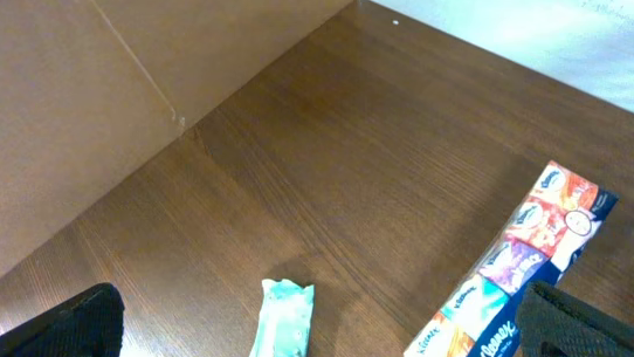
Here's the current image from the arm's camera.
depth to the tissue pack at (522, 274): 0.349 metres
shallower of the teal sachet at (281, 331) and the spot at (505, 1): the teal sachet at (281, 331)
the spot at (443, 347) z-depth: 0.338 metres
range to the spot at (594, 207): 0.372 metres
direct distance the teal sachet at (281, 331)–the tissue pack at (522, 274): 0.242 metres
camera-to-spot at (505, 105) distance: 0.527 metres
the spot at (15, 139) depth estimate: 0.454 metres
